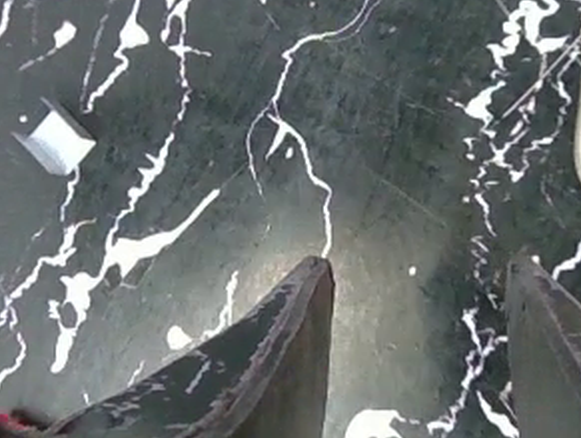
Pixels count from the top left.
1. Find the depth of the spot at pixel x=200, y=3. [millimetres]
approx. 217 mm
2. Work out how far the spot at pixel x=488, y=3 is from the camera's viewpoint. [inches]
approx. 7.5 in
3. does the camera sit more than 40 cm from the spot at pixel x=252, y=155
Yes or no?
no
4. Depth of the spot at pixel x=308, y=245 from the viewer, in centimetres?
approx. 20.1 cm
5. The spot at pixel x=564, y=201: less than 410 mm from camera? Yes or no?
yes
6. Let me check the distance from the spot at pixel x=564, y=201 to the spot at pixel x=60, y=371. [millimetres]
approx. 139 mm
